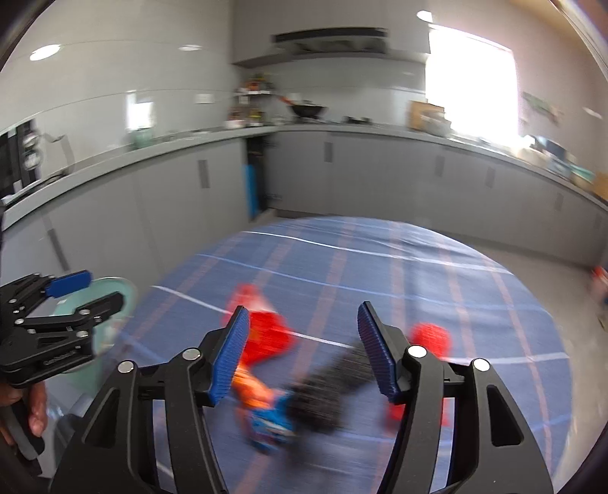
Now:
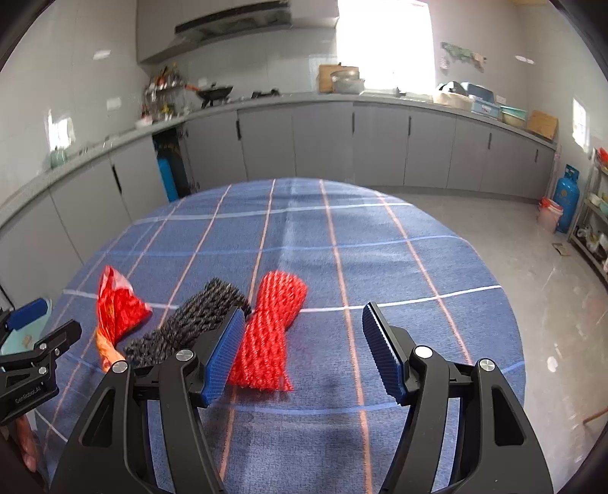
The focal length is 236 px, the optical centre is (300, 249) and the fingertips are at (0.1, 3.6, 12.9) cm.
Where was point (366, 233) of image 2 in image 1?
[482, 296]
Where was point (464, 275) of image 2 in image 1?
[546, 343]
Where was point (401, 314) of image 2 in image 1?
[508, 369]
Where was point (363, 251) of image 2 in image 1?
[480, 312]
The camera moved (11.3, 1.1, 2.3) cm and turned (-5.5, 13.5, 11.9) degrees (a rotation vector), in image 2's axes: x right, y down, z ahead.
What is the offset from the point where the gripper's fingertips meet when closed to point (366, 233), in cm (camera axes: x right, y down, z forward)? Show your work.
Same point in image 1: (482, 296)
Lens distortion: too large to triangulate
Depth by eye ~ 28.9 cm
Right of the camera ~ 8.3 cm
Down from the camera ~ -1.9 cm
From the fingertips = (right, down, depth) - fingertips = (8.3, -1.9, 28.9) - (0.1, 3.6, 12.9) = (8.2, -5.5, 16.0) cm
Between the fingers? no
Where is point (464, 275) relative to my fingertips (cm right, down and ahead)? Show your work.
Same point in image 1: (546, 343)
Lens distortion: too large to triangulate
Depth by eye ~ 20.7 cm
Right of the camera ~ 17.6 cm
Down from the camera ~ 2.8 cm
From the fingertips = (right, down, depth) - fingertips = (17.6, 2.8, 20.7) - (0.1, 3.6, 12.9) = (17.5, -0.8, 7.8) cm
Between the fingers? no
